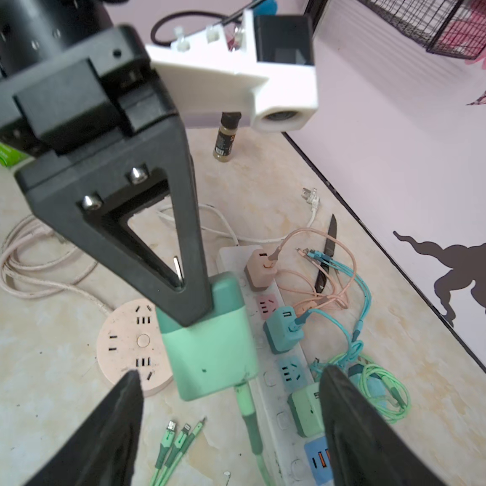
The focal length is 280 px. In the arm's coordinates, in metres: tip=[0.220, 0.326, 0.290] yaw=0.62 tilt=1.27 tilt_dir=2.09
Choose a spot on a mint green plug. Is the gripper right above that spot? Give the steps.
Mint green plug: pixel (210, 353)
Where the gripper would land: (148, 481)
Error right in the picture ≈ -0.003 m
Error up in the picture ≈ 0.020 m
Picture right, in the arm's axes = (cos(yaw), sin(yaw)) = (cos(0.62), sin(0.62)) = (0.814, 0.581)
Picture up, in the arm's axes = (-sin(yaw), cos(yaw)) = (-0.581, 0.814)
Move = error right · picture right + error up · picture up = -0.003 · (0.814, 0.581) + 0.020 · (-0.581, 0.814) = (-0.014, 0.015) m
Target = tip + move = (0.220, 0.326) + (-0.014, 0.015) = (0.206, 0.341) m
Length of the move = √((-0.014)² + 0.015²) = 0.021 m
Lined up (within 0.02 m)? 0.021 ≥ 0.02, so no
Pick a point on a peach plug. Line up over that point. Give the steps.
Peach plug: pixel (261, 267)
Where the gripper would land: (148, 481)
Error right in the picture ≈ 0.100 m
Error up in the picture ≈ 0.207 m
Picture right, in the arm's axes = (cos(yaw), sin(yaw)) = (cos(0.62), sin(0.62)) = (0.814, 0.581)
Picture up, in the arm's axes = (-sin(yaw), cos(yaw)) = (-0.581, 0.814)
Move = error right · picture right + error up · picture up = 0.100 · (0.814, 0.581) + 0.207 · (-0.581, 0.814) = (-0.039, 0.227) m
Target = tip + move = (0.220, 0.326) + (-0.039, 0.227) = (0.181, 0.553) m
Length of the move = √((-0.039)² + 0.227²) = 0.230 m
Lined up already (within 0.02 m)? 0.230 ≥ 0.02, so no
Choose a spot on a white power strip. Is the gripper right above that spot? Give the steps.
White power strip: pixel (269, 376)
Where the gripper would land: (148, 481)
Error right in the picture ≈ 0.123 m
Error up in the picture ≈ 0.093 m
Picture right, in the arm's axes = (cos(yaw), sin(yaw)) = (cos(0.62), sin(0.62)) = (0.814, 0.581)
Picture up, in the arm's axes = (-sin(yaw), cos(yaw)) = (-0.581, 0.814)
Move = error right · picture right + error up · picture up = 0.123 · (0.814, 0.581) + 0.093 · (-0.581, 0.814) = (0.046, 0.147) m
Target = tip + move = (0.220, 0.326) + (0.046, 0.147) = (0.266, 0.473) m
Length of the move = √(0.046² + 0.147²) = 0.154 m
Lined up (within 0.02 m)? 0.154 ≥ 0.02, so no
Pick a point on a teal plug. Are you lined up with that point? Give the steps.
Teal plug: pixel (282, 328)
Where the gripper would land: (148, 481)
Error right in the picture ≈ 0.125 m
Error up in the picture ≈ 0.131 m
Picture right, in the arm's axes = (cos(yaw), sin(yaw)) = (cos(0.62), sin(0.62)) = (0.814, 0.581)
Picture up, in the arm's axes = (-sin(yaw), cos(yaw)) = (-0.581, 0.814)
Move = error right · picture right + error up · picture up = 0.125 · (0.814, 0.581) + 0.131 · (-0.581, 0.814) = (0.026, 0.179) m
Target = tip + move = (0.220, 0.326) + (0.026, 0.179) = (0.246, 0.505) m
Length of the move = √(0.026² + 0.179²) = 0.181 m
Lined up (within 0.02 m)? 0.181 ≥ 0.02, so no
